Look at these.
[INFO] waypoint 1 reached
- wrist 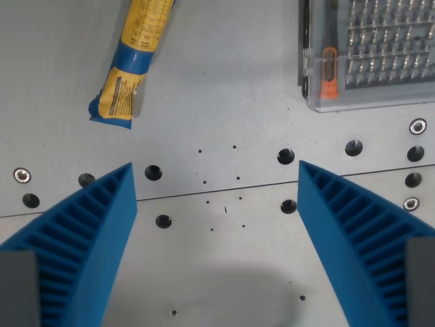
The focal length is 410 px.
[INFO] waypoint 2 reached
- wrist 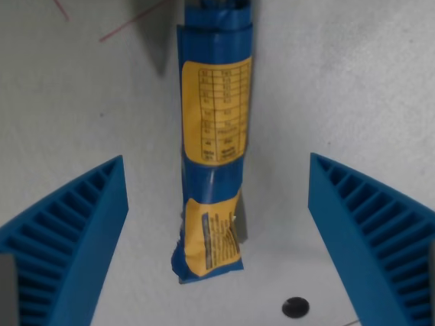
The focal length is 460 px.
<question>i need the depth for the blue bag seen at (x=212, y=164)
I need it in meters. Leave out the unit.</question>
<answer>0.222</answer>
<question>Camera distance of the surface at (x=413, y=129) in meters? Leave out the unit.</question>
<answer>0.254</answer>
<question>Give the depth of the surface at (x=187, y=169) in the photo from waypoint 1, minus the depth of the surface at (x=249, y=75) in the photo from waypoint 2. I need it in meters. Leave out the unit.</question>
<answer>0.228</answer>
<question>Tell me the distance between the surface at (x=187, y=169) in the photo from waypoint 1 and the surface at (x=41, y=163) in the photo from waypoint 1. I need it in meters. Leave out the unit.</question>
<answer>0.151</answer>
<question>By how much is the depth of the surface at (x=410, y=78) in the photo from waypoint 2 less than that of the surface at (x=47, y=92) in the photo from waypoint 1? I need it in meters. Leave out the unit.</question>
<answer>0.157</answer>
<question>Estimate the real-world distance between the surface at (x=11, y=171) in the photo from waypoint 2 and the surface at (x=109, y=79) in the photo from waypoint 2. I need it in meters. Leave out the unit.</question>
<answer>0.079</answer>
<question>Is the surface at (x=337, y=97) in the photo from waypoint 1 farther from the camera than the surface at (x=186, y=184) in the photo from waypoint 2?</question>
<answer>Yes.</answer>
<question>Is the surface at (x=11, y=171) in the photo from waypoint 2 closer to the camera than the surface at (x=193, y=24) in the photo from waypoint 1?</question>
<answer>Yes.</answer>
